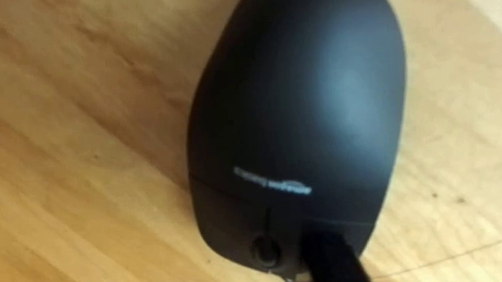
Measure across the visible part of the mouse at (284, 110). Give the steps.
Physical size ≈ 5.7 cm
Edges: (195, 93), (400, 133)
Size in pixels = √((400 − 195)² + (133 − 93)²) = 209 px
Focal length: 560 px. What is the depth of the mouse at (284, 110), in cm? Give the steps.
Distance = focal length × physical size / size in pixels = 560 × 5.7 / 209 = 15.3 cm
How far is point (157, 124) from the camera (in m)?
0.199
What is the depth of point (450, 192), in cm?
17.4
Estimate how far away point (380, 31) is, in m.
0.140
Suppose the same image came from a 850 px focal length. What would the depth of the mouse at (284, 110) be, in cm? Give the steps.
Distance = focal length × physical size / size in pixels = 850 × 5.7 / 209 = 23.2 cm
